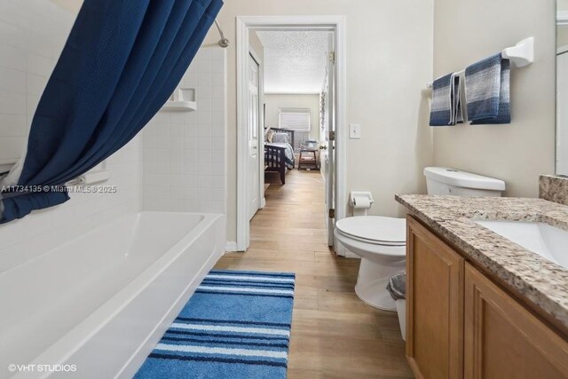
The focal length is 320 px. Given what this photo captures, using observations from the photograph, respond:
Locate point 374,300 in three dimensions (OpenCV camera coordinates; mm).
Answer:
(522, 636, 1838)

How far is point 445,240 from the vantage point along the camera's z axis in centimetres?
88

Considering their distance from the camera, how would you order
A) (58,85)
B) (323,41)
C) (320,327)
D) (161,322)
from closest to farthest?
(58,85)
(161,322)
(320,327)
(323,41)

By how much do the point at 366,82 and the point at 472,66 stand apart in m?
0.88

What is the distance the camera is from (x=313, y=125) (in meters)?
9.53

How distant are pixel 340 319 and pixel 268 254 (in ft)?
3.41

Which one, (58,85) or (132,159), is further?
(132,159)

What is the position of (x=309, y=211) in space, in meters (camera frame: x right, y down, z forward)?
(0.33, 0.29, 4.17)

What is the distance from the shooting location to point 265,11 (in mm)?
2436

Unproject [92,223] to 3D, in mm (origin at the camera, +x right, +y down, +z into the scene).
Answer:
(-1114, 196, 1866)

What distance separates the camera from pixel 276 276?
219cm

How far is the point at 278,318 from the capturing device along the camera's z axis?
169 centimetres

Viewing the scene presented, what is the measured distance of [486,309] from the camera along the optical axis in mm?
673

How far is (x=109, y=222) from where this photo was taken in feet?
6.65

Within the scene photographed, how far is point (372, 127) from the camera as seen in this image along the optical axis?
2480mm

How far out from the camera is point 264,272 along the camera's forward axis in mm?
2266

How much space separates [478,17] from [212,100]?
179cm

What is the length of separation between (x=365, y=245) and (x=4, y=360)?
1.58 meters

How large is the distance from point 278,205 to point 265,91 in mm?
5751

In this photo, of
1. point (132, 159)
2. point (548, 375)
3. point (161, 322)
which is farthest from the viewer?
point (132, 159)

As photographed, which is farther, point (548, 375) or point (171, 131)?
point (171, 131)

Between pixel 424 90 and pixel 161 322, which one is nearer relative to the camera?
pixel 161 322

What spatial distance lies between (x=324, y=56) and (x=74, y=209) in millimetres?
4673
